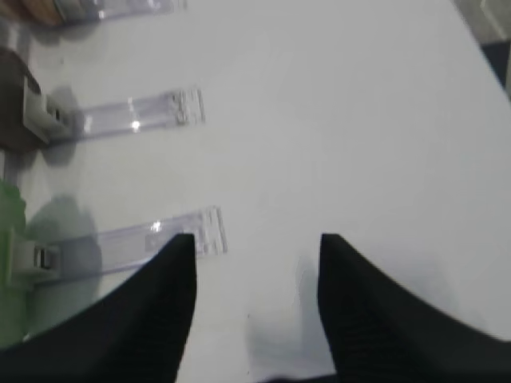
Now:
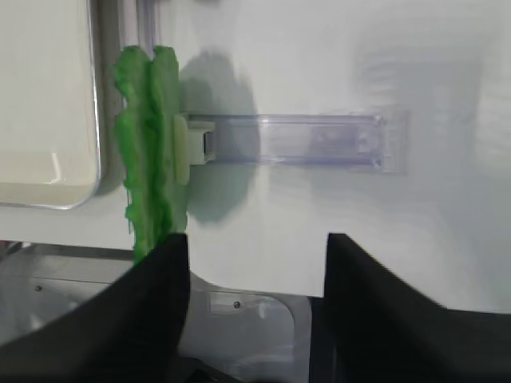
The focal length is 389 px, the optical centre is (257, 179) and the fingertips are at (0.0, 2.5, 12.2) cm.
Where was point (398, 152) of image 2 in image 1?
[217, 238]
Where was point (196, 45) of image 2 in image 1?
[49, 194]
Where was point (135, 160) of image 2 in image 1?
out of view
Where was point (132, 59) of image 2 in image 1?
out of view
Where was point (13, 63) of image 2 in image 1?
out of view
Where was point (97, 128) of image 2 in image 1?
out of view
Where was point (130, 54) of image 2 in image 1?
out of view
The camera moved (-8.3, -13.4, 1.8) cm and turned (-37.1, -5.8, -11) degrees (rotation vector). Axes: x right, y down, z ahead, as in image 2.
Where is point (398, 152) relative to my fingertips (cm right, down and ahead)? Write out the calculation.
In image 1: (217, 238)
Lens distortion: small
Corrected for the turn = (217, 238) rotated by (37.1, 5.8, 11) degrees = (270, -36)
Disparity in y = -36 - 152 = -188 px
Pixels from centre = -36 - 179 = -215 px
Depth = (focal length * move down - pixels from centre * move ahead) / disparity = (389 * (-13.4) - (-215) * 1.8) / (-188) = (-5212.6 - (-387)) / (-188) = -4825.6 / (-188) = 25.7 cm
Right of the camera = (x - centre x) * depth / focal length = (398 - 257) * 25.7 / 389 = 9.3 cm
Down from the camera = (y - centre y) * depth / focal length = (152 - 179) * 25.7 / 389 = -1.8 cm
From the fingertips = (right, down, depth) - fingertips = (9.3, -1.8, 25.7) - (0.0, 2.5, 12.2) = (9.3, -4.3, 13.5) cm
Between the fingers? no
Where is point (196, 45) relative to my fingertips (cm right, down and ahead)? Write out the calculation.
In image 1: (49, 194)
Lens distortion: small
Corrected for the turn = (49, 194) rotated by (37.1, 5.8, 11) degrees = (82, -133)
Disparity in y = -133 - 45 = -178 px
Pixels from centre = -133 - 179 = -312 px
Depth = (focal length * move down - pixels from centre * move ahead) / disparity = (389 * (-13.4) - (-312) * 1.8) / (-178) = (-5212.6 - (-561.6)) / (-178) = -4651 / (-178) = 26.1 cm
Right of the camera = (x - centre x) * depth / focal length = (196 - 257) * 26.1 / 389 = -4.1 cm
Down from the camera = (y - centre y) * depth / focal length = (45 - 179) * 26.1 / 389 = -9.0 cm
From the fingertips = (right, down, depth) - fingertips = (-4.1, -9.0, 26.1) - (0.0, 2.5, 12.2) = (-4.1, -11.5, 13.9) cm
Between the fingers? no
